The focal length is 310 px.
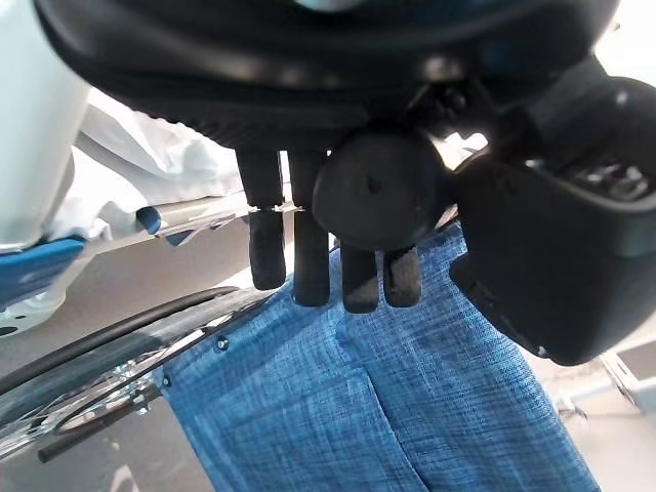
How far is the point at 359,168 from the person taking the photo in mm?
71

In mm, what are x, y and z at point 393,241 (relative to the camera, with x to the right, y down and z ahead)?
(13, -4, 78)

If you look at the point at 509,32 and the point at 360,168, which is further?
the point at 360,168

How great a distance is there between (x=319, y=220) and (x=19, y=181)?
156 mm

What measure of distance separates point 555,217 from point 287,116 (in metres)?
0.05

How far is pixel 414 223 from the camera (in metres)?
0.07

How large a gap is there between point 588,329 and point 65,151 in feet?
0.69

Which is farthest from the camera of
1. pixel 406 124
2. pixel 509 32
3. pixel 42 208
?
pixel 42 208

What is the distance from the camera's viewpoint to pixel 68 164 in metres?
0.17

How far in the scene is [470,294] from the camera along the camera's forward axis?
0.293ft

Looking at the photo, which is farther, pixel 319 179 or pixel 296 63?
pixel 319 179

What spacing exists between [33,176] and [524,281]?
0.662 ft

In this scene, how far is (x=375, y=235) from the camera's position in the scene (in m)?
0.08

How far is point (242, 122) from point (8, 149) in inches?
5.57

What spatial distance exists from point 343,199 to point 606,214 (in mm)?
50

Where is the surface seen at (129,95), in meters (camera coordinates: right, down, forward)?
(-0.037, -0.028, 0.054)

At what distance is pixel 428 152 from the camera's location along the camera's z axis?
0.07 metres

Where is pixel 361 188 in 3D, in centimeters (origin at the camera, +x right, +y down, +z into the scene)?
(0.4, -1.7, 7.3)

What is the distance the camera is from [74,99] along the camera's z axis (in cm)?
12.8

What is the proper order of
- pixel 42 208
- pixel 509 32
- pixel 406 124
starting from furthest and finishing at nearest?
pixel 42 208 > pixel 406 124 > pixel 509 32

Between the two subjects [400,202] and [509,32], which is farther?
[400,202]

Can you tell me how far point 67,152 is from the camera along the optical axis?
0.15m

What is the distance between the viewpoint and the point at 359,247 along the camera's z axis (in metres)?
0.08
